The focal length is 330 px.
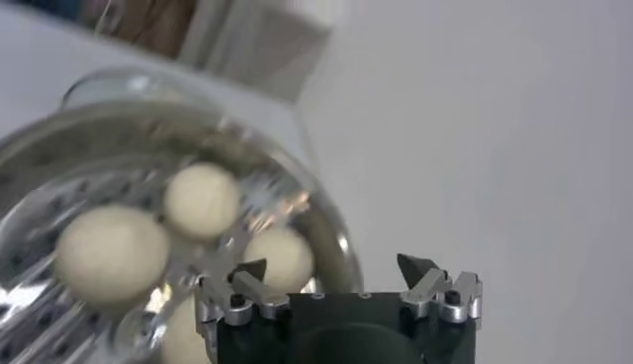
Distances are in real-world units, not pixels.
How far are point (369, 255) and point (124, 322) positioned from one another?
422 mm

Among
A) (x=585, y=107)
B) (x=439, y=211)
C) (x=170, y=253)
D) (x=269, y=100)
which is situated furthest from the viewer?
(x=269, y=100)

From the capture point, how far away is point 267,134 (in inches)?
28.48

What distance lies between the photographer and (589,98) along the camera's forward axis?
388 mm

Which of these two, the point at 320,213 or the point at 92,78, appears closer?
the point at 320,213

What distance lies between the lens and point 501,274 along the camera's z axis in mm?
427

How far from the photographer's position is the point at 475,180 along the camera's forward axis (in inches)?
18.64

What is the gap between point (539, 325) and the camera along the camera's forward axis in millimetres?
386

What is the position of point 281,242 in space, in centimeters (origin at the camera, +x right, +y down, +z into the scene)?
(-3.9, 5.6, 33.7)

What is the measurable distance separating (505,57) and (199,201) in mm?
463

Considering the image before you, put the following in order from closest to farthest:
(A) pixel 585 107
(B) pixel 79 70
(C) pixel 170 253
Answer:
(C) pixel 170 253, (A) pixel 585 107, (B) pixel 79 70

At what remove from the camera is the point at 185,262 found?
304 millimetres

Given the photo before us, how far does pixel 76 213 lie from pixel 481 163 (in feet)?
1.600

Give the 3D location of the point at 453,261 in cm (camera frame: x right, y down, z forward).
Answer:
(19.7, 10.8, 47.7)

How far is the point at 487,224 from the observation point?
45.1 centimetres

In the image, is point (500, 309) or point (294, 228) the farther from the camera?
point (500, 309)

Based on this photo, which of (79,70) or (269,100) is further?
(269,100)

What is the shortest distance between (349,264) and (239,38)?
3.797 feet

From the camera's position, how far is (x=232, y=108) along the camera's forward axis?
2.335ft

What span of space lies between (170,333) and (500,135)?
0.465 m

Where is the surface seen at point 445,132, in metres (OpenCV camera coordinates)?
(0.203, -0.090, 0.521)

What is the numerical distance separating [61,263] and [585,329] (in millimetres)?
508

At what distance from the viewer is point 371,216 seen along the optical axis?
60.5cm
